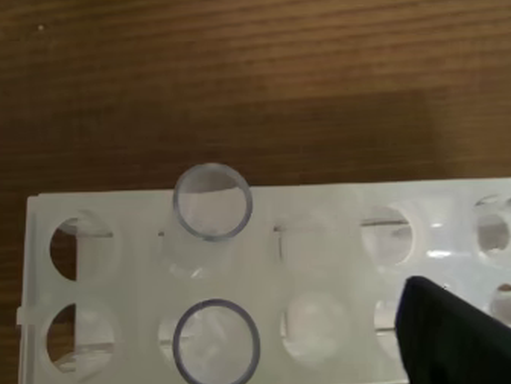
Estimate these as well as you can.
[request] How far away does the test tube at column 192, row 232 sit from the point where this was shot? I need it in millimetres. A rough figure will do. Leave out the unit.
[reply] 135
